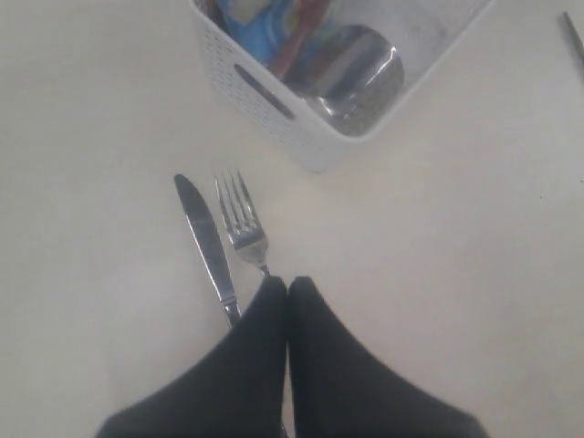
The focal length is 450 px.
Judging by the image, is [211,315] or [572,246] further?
[572,246]

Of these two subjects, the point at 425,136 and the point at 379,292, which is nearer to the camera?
the point at 379,292

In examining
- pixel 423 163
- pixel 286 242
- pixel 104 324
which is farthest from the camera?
pixel 423 163

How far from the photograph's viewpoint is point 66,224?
1.036 feet

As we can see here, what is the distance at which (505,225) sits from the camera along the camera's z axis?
0.378 meters

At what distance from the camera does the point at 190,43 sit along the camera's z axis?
1.227 ft

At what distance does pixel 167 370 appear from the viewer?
0.301 m

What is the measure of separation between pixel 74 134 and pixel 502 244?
0.346m

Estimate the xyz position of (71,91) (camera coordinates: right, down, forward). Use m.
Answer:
(-0.166, -0.081, 0.344)

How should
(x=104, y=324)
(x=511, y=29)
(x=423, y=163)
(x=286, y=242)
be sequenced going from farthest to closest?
(x=511, y=29)
(x=423, y=163)
(x=286, y=242)
(x=104, y=324)

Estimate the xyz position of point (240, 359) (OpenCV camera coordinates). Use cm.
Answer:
(-0.8, 2.7, 7.5)

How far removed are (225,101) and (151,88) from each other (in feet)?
0.193

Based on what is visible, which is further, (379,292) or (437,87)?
(437,87)

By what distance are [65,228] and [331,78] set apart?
23.1 centimetres

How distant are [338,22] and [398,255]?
0.201 metres

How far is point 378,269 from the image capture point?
1.139 feet

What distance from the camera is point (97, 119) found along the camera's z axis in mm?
341

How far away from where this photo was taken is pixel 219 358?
0.075 meters

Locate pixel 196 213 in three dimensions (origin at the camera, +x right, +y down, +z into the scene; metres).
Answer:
(-0.069, 0.011, 0.330)

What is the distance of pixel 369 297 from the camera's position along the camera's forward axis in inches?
13.38

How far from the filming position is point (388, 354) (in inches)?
12.98

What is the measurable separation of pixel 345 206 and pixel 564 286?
0.631 feet

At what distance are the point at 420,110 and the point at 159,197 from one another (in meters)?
0.233
